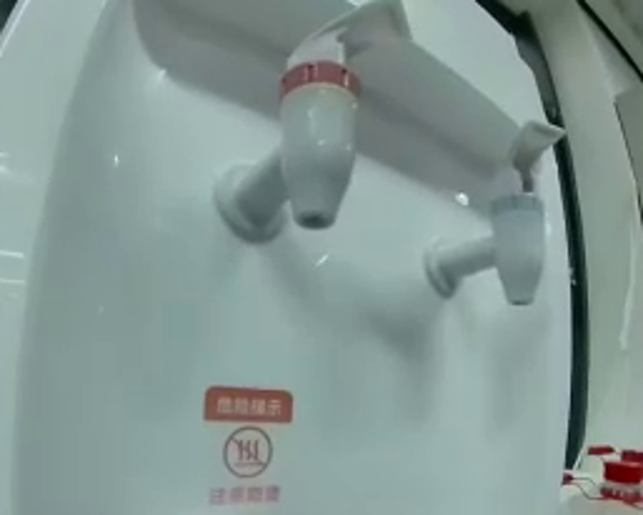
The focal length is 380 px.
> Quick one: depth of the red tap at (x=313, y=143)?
The camera is 4.2in from the red tap at (x=313, y=143).
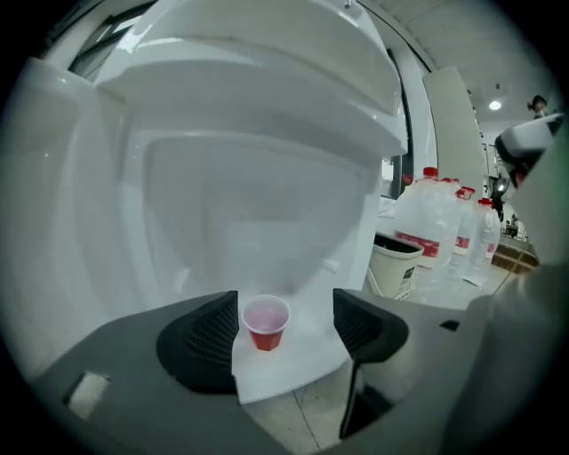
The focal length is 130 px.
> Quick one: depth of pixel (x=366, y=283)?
The camera is 13.3in from pixel (x=366, y=283).
